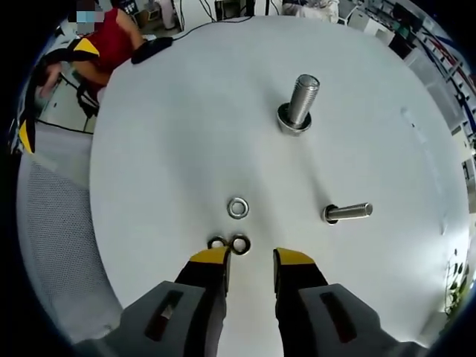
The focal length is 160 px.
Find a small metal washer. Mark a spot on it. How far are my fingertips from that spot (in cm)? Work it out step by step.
Where the fingertips would meet: at (248, 253), depth ≈ 12.5 cm
Small metal washer: at (236, 200), depth ≈ 14.4 cm
Forward = object depth - fingertip depth = 14.4 - 12.5 = 1.9 cm
Right of the fingertips ≈ -1.0 cm
Down from the fingertips ≈ -4.5 cm
Straight-line distance = √(forward² + right² + down²) = √(1.9² + (-1.0)² + (-4.5)²) = 5.0 cm
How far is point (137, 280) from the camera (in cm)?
12.7
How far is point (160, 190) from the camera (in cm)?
15.1
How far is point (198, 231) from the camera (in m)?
0.139
